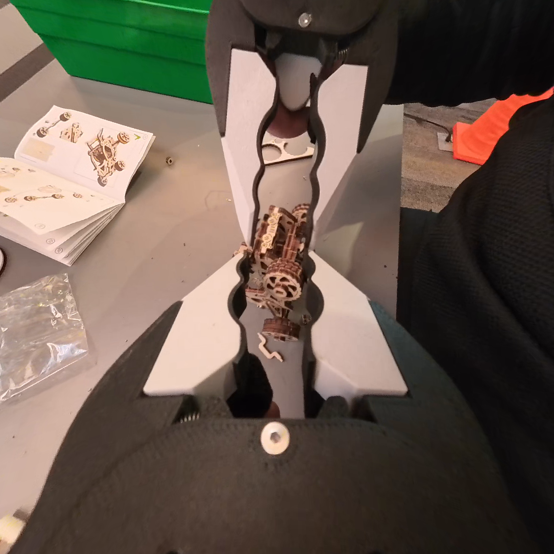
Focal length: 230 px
What's the camera-distance offset of the grey table at (155,284) beyond the small wooden buggy model at (282,284)? A rough figure will do. 10 cm.
i need the depth for the open instruction booklet at (66,179)
A rough figure will do. 28 cm.
Depth reading at pixel (27,317)? A rough figure will do. 20 cm.
depth of pixel (432,132)
A rough figure will do. 140 cm.
